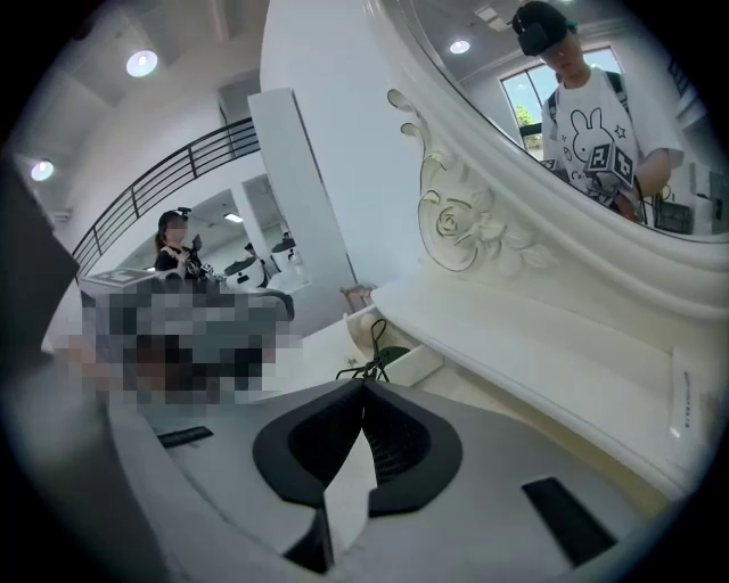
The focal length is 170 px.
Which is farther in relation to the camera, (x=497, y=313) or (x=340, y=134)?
(x=340, y=134)

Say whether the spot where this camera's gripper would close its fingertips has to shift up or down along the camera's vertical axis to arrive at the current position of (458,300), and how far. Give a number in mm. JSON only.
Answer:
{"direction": "up", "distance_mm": 39}

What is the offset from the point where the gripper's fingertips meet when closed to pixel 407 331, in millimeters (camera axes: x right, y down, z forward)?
(60, 1, 105)

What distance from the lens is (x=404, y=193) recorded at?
1.091 feet

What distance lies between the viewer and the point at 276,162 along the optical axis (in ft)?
2.327

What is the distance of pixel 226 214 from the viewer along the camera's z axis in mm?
3106

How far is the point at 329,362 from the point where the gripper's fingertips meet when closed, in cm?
23.9

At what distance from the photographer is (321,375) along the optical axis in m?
0.293

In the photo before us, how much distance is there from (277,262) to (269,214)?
192.1 centimetres

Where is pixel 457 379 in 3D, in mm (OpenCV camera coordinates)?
(126, 124, 203)

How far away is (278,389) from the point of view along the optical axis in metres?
0.278

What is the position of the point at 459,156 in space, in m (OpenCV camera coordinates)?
(0.111, -0.158, 0.157)

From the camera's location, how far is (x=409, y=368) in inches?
7.59

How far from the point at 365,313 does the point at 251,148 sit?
12.721 feet

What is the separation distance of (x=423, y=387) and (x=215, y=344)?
237 millimetres

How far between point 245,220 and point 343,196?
2832mm

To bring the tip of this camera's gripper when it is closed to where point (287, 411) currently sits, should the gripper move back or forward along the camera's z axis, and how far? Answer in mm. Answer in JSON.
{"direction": "back", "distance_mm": 43}

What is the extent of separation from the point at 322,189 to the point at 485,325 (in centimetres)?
95.6

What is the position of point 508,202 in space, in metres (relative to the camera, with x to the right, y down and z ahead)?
(0.149, -0.091, 0.136)

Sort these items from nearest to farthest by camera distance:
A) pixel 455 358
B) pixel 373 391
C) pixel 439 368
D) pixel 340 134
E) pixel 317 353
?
pixel 373 391, pixel 455 358, pixel 439 368, pixel 317 353, pixel 340 134

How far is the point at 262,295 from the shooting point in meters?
0.109

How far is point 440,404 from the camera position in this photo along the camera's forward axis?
0.073 meters

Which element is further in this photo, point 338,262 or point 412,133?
point 338,262

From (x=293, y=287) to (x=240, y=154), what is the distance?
3.325 meters

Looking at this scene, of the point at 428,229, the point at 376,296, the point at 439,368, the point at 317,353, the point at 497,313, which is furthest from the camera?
the point at 317,353

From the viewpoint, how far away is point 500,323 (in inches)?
6.12

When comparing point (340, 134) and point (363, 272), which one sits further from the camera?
point (363, 272)
